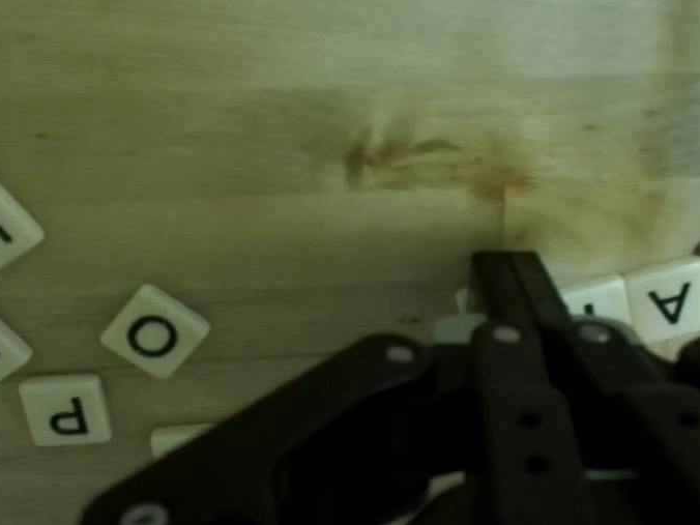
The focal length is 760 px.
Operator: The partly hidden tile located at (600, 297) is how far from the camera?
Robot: 173 millimeters
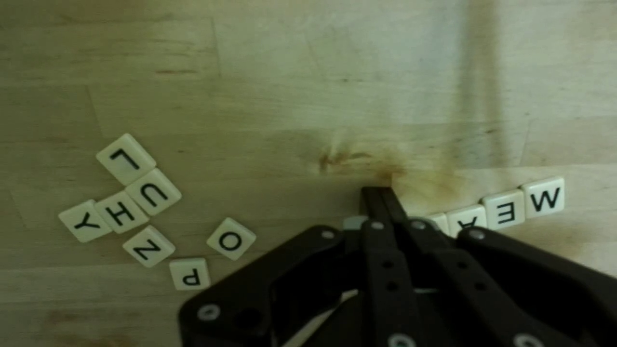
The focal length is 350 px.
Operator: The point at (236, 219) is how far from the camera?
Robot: 176 millimeters
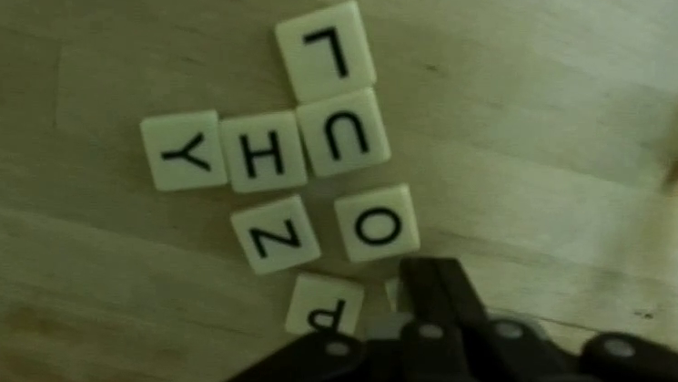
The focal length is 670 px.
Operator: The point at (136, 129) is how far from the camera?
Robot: 162 millimeters
